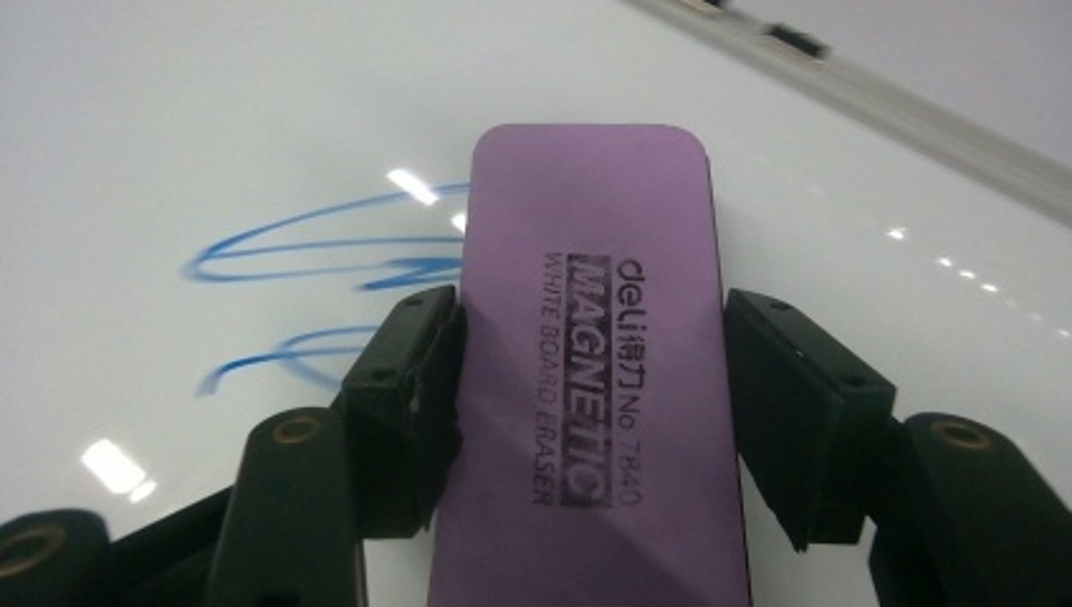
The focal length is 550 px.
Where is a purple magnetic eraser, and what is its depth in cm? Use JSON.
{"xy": [590, 517], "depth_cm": 7.9}
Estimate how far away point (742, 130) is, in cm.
15.4
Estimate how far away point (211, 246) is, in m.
0.139
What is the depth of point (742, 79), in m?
0.160
